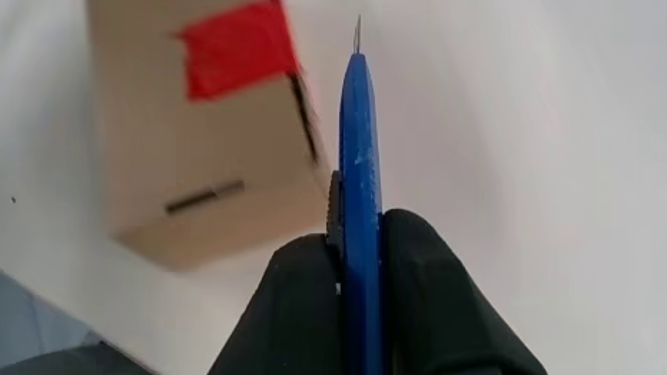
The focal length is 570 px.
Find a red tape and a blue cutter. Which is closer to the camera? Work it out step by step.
Red tape: pixel (239, 46), depth ≈ 25.3 cm
Blue cutter: pixel (354, 225), depth ≈ 8.2 cm
Compare the depths: 8.2 < 25.3
Closer to the camera: blue cutter
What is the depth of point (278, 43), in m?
0.250
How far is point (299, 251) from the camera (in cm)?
8.1
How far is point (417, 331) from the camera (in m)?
0.064
